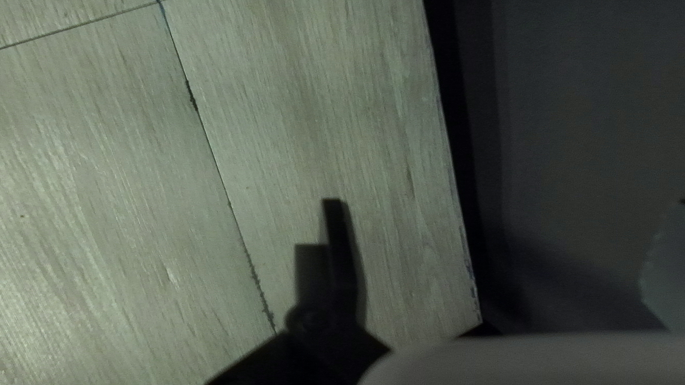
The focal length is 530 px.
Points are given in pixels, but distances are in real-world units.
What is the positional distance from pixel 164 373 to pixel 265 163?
0.16m

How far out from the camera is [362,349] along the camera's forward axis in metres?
0.10

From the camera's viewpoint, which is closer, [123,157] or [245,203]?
[123,157]

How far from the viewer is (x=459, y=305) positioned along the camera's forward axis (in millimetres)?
440

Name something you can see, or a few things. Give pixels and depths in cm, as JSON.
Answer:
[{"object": "dark curtain", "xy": [622, 100], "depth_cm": 33.6}]

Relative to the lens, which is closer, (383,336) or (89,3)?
(89,3)

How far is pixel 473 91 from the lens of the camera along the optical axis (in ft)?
1.29

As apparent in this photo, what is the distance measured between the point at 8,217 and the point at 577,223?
0.37 meters

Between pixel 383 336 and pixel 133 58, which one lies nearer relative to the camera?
pixel 133 58

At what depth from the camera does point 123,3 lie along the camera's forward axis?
0.29m

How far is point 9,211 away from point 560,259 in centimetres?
38.0

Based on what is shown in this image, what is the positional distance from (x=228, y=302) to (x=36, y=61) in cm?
18.9

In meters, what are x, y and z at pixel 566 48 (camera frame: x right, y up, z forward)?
(0.140, 0.091, 0.359)

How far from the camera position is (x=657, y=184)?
13.13 inches

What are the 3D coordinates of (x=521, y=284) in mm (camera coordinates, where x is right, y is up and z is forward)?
(150, -78, 465)

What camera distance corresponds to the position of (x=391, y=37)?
0.36m

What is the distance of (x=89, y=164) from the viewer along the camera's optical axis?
0.992ft

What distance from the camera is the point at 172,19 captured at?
30.1 cm
